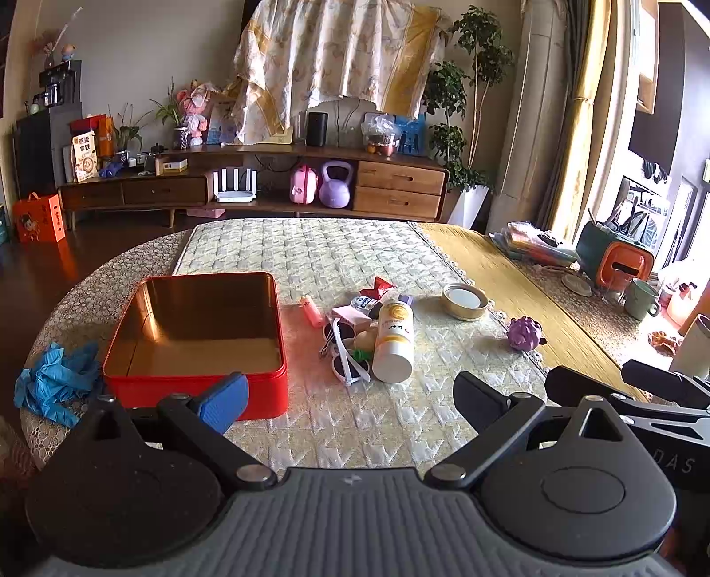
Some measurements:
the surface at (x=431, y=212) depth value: 6.0 ft
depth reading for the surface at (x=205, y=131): 5.7 ft
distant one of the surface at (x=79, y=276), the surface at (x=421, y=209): the surface at (x=421, y=209)
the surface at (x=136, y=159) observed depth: 5.4 ft
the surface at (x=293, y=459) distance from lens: 0.9 ft
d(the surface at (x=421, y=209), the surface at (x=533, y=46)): 4.1 ft
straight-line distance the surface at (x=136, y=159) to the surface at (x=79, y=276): 2.8 ft
